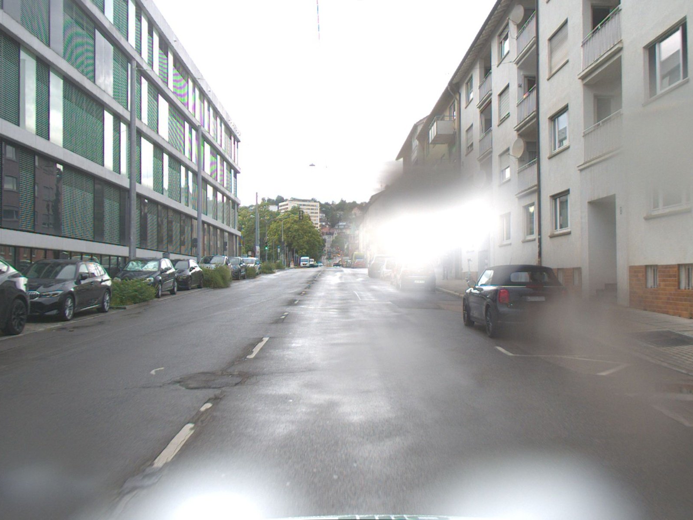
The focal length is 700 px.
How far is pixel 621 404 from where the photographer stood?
24.4 ft

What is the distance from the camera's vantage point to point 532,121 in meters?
27.8

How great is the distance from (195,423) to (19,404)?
232 centimetres

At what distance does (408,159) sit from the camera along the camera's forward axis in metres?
74.2

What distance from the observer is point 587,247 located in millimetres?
21712

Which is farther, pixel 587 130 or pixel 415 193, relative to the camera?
pixel 415 193

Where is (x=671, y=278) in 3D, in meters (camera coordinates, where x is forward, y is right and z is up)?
(16.41, 7.69, -0.42)

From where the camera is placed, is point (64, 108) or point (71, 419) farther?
point (64, 108)

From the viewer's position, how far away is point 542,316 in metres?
14.0

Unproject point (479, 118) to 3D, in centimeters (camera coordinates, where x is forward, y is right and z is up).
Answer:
(3785, 725, 729)

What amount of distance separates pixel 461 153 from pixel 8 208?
1055 inches

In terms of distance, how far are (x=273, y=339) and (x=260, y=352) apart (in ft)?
5.32

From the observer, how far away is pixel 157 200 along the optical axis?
4484 cm

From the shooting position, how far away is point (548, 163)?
25.8 meters

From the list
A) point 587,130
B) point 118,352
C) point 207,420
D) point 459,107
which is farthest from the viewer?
point 459,107

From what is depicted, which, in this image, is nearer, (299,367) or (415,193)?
(299,367)

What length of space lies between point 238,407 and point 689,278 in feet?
41.2

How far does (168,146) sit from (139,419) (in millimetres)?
43470

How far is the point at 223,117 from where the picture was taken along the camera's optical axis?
71.2m

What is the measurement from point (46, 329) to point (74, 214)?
686 inches

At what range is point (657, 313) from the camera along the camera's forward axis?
15.9m

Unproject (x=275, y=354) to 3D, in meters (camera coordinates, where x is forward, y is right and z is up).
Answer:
(10.90, -1.10, -1.40)

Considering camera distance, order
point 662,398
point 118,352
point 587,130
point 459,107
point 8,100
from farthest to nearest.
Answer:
point 459,107 > point 8,100 > point 587,130 > point 118,352 > point 662,398
